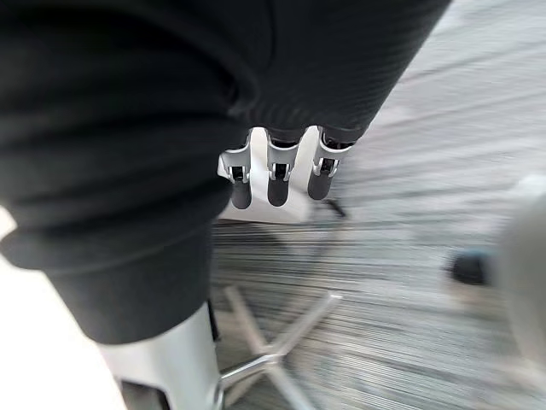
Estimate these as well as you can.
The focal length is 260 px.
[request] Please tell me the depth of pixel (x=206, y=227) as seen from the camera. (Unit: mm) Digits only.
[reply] 66
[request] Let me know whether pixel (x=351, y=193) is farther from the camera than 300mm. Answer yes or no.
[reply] Yes
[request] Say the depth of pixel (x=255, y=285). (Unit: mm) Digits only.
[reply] 833
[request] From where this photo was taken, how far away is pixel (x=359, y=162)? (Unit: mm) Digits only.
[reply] 680
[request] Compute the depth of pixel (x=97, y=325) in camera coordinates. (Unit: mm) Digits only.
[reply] 60
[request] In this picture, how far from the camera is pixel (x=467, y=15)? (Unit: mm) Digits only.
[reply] 566
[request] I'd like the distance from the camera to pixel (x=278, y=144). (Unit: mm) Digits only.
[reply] 118
